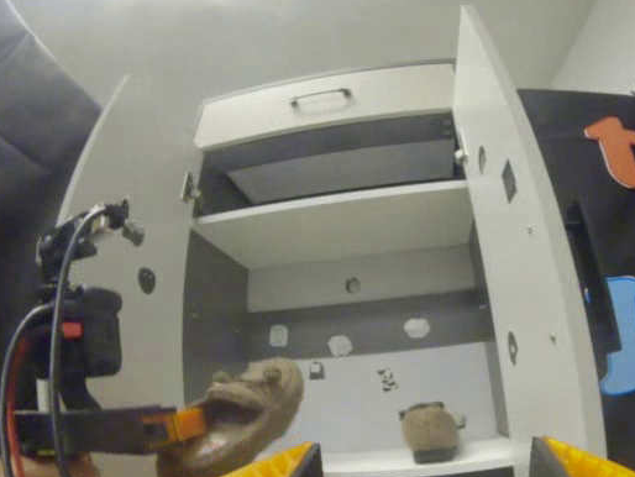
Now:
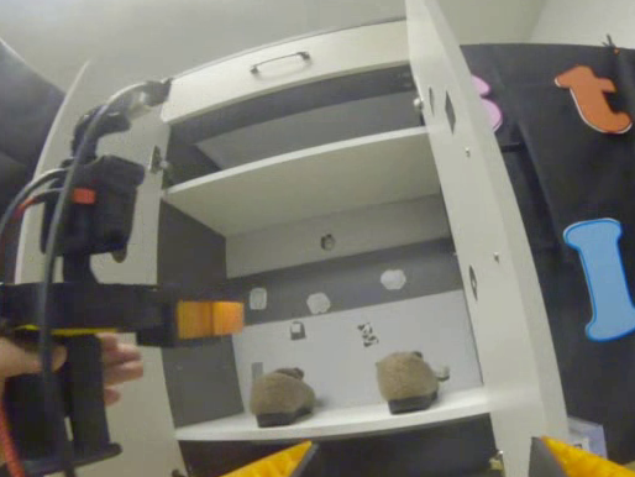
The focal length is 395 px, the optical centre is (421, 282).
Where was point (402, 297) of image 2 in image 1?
[425, 345]
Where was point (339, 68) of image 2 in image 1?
[380, 110]
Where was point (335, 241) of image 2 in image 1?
[360, 285]
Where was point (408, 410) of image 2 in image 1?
[432, 461]
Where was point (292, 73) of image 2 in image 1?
[332, 111]
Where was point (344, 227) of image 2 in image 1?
[370, 272]
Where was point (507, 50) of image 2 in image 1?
[538, 97]
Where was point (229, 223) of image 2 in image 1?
[254, 257]
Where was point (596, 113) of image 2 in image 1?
[623, 167]
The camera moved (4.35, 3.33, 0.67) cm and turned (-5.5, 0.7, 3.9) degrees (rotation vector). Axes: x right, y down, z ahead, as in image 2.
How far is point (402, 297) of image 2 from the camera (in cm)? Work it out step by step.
Match in image 1: (425, 345)
Lens distortion: too large to triangulate
Depth by eye ≈ 79.8 cm
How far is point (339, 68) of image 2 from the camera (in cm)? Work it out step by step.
Match in image 1: (380, 110)
Lens distortion: too large to triangulate
Depth by eye ≈ 61.0 cm
